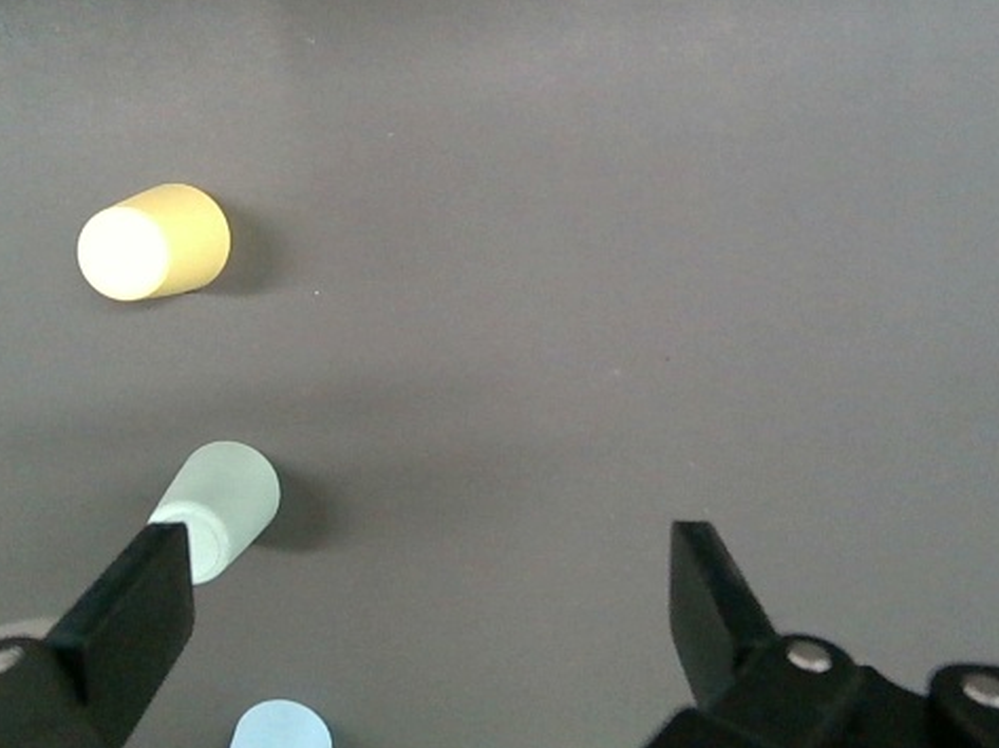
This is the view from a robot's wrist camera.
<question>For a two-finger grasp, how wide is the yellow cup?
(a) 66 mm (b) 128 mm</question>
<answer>a</answer>
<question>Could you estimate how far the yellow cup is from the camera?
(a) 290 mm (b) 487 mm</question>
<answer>b</answer>
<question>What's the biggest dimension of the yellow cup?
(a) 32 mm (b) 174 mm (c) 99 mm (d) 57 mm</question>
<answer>c</answer>
